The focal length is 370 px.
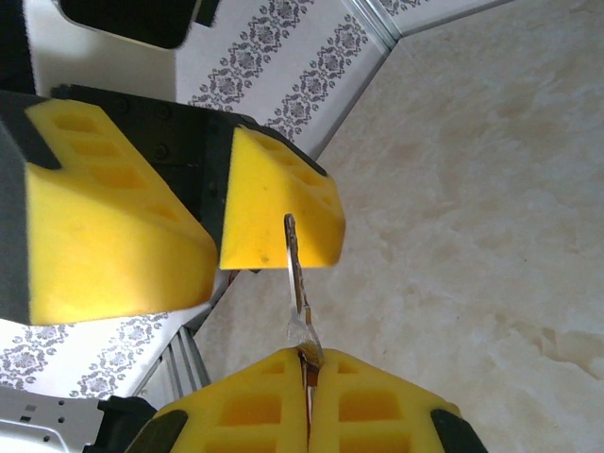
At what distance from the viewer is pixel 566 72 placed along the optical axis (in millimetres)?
387

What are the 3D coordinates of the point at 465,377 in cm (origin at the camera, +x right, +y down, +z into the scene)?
(13.1, 11.7, 29.4)

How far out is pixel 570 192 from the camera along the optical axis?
0.32 m

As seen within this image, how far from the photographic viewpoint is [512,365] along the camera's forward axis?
274mm

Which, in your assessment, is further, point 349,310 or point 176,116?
point 349,310

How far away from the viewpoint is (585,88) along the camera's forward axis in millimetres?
360

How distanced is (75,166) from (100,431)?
402 millimetres

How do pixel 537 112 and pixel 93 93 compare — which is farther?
pixel 537 112

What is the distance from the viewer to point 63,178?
0.235 ft

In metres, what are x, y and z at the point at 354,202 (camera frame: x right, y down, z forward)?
(0.076, -0.041, 0.542)

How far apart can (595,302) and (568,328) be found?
1.03 inches

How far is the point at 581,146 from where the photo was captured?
32.9 cm

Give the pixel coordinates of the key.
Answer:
[296, 274]

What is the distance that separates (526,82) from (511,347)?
31.1cm

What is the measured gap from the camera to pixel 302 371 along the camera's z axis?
79mm

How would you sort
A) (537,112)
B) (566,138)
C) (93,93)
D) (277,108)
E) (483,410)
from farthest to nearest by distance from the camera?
(277,108) → (537,112) → (566,138) → (483,410) → (93,93)

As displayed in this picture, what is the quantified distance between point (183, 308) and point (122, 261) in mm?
15

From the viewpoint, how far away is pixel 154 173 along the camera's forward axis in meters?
0.09
